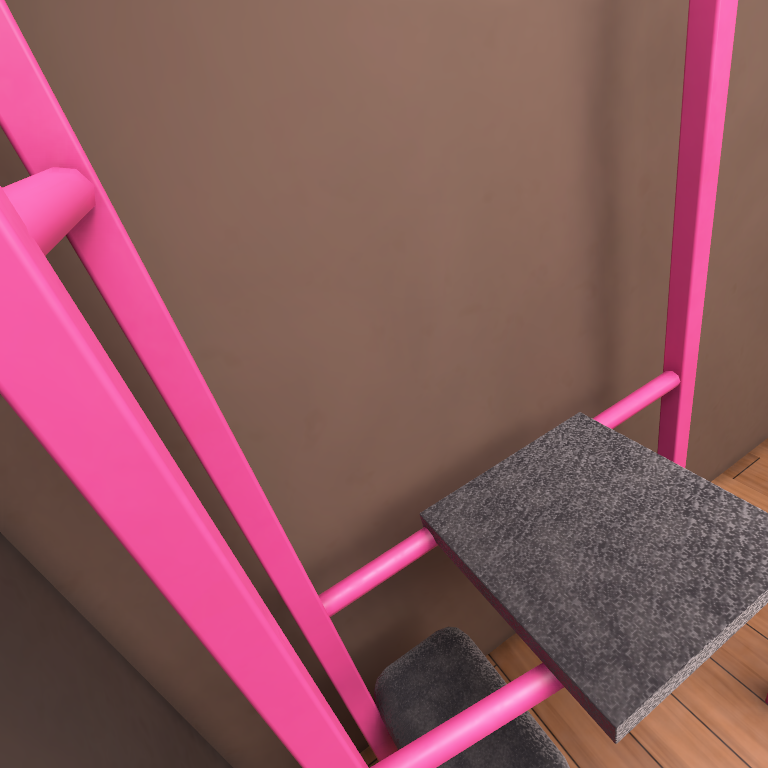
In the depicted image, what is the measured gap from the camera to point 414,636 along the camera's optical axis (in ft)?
3.785

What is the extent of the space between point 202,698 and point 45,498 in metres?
0.510

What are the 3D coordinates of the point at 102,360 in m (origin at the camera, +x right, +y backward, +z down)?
(-0.146, -0.260, -0.012)

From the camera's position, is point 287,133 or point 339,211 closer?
point 287,133

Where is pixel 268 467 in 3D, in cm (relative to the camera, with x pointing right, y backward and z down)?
(-18.1, -78.6, 13.1)

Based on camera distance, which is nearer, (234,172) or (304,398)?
(234,172)

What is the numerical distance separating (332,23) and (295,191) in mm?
193

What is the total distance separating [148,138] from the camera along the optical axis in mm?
548

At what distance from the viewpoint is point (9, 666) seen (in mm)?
518

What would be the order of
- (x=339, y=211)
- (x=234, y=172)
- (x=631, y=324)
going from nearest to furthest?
1. (x=234, y=172)
2. (x=339, y=211)
3. (x=631, y=324)

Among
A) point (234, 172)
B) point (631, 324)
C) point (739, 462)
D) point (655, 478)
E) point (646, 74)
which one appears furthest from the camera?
point (739, 462)

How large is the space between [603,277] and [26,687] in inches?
42.39

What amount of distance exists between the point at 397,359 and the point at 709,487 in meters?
0.497

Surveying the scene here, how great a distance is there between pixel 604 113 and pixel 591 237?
0.671ft

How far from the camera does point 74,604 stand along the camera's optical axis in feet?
2.349

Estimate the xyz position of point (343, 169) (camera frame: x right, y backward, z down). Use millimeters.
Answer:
(-54, -664, -284)

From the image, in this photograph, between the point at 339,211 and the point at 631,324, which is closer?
the point at 339,211

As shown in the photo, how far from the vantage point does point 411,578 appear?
1066 millimetres

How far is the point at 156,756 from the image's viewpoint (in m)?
0.728

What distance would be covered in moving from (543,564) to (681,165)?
2.137 feet

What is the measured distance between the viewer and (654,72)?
85.7 cm

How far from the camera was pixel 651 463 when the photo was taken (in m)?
0.785

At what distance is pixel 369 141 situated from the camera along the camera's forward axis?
2.187 feet
